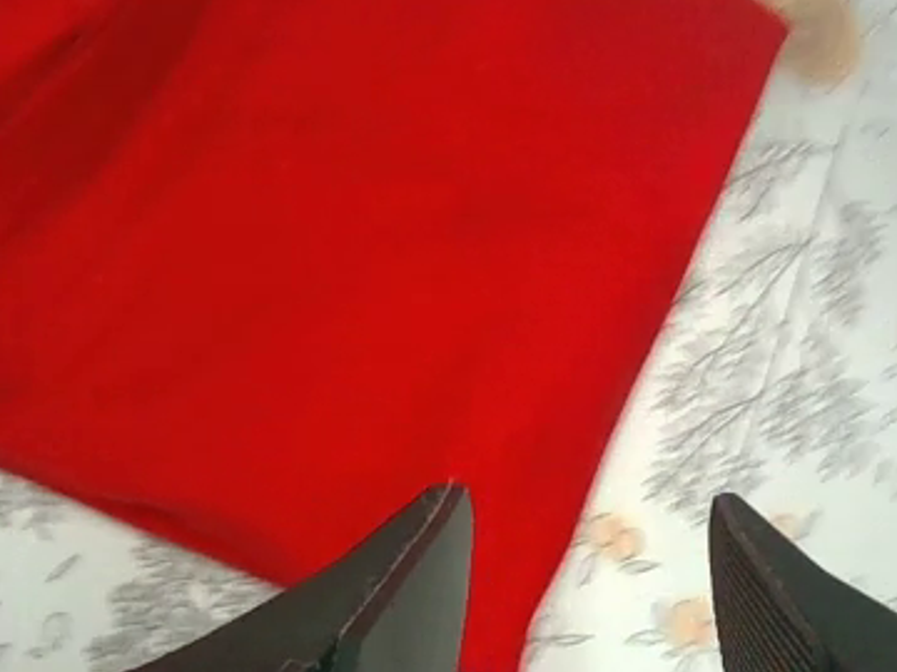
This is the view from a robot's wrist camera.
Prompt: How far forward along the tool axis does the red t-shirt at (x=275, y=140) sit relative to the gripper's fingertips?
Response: About 0.143 m

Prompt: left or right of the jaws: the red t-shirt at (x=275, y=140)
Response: Left

